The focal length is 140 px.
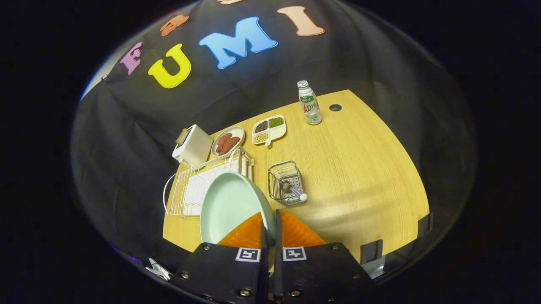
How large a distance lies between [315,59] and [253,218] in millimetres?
803

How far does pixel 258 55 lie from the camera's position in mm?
507

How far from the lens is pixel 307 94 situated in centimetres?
39.6

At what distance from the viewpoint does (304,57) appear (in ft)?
1.701

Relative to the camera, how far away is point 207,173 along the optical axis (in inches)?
22.45

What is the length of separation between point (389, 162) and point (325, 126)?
10.89 inches

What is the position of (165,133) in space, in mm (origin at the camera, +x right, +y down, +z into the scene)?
(-825, -206, 782)

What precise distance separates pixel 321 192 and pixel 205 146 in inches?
23.76

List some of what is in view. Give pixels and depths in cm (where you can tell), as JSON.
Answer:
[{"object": "wire basket", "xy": [286, 182]}, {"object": "pale green plate", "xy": [228, 207]}, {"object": "dish rack", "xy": [190, 190], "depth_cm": 55.8}]

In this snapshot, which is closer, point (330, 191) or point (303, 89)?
point (330, 191)

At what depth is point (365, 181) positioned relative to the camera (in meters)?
0.309

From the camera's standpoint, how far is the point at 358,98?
19.62 inches

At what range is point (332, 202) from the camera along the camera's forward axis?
0.318 metres

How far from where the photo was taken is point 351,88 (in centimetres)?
65.3

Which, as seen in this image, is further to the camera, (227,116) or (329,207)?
(227,116)

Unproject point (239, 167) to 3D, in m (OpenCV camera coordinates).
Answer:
(-0.114, 0.038, 0.432)

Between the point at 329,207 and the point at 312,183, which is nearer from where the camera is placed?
the point at 329,207

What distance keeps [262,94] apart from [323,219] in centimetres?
74.4
